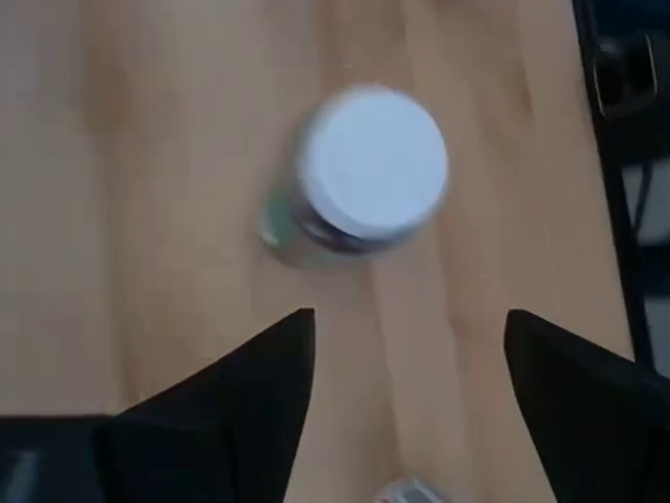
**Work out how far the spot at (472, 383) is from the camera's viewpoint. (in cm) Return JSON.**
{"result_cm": 27.9}

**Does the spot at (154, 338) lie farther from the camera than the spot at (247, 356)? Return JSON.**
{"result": true}

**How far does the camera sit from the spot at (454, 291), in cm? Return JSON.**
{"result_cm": 28.4}

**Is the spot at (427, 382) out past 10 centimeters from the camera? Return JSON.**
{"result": true}

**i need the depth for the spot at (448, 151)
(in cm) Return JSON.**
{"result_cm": 29.4}

